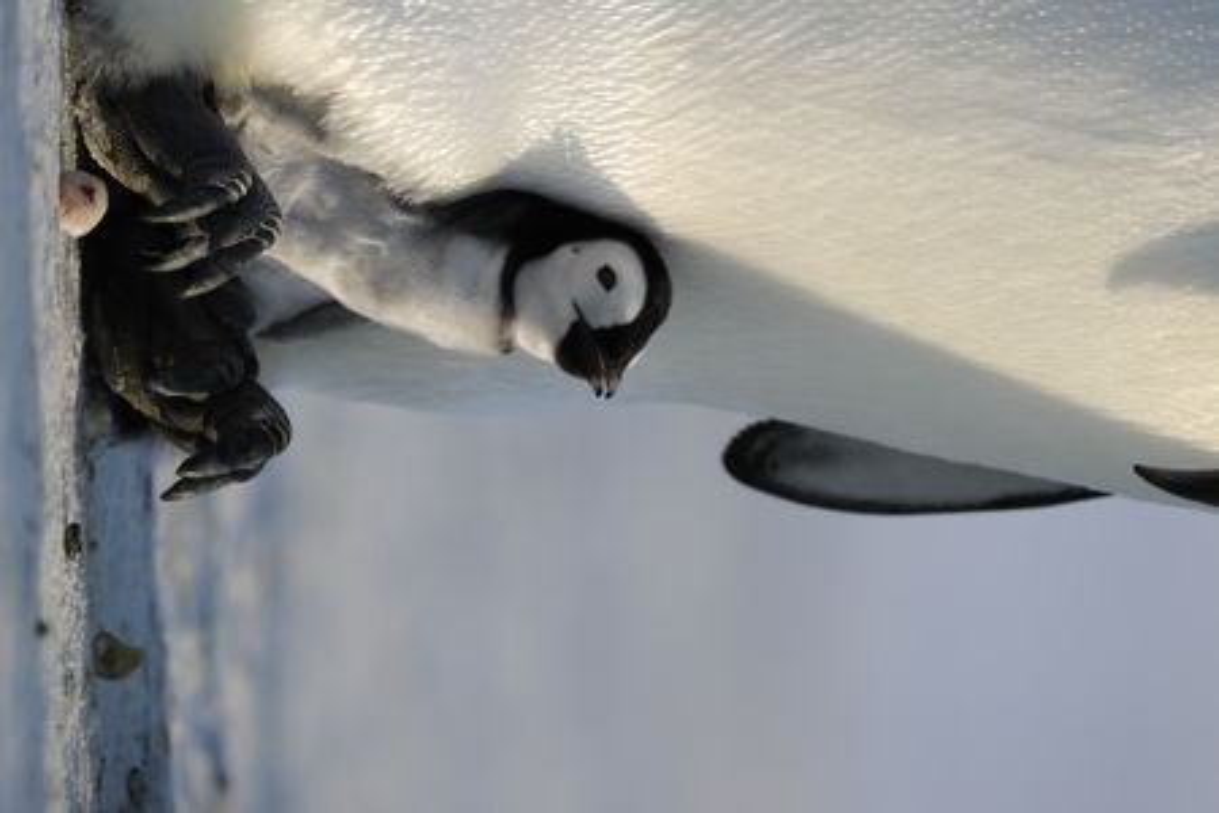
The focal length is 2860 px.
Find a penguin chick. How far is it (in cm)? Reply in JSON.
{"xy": [459, 261], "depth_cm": 119.2}
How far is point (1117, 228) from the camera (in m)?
1.116
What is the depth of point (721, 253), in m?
1.181
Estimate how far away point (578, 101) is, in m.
1.134
